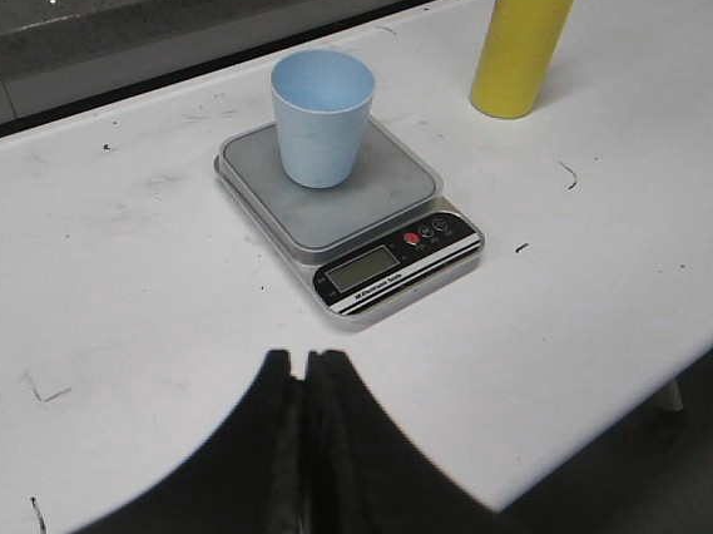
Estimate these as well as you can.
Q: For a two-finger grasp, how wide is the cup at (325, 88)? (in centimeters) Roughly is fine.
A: 6 cm or so.
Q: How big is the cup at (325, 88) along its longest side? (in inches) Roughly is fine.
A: around 4 in
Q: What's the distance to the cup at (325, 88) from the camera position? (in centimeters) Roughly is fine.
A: It's about 47 cm away.
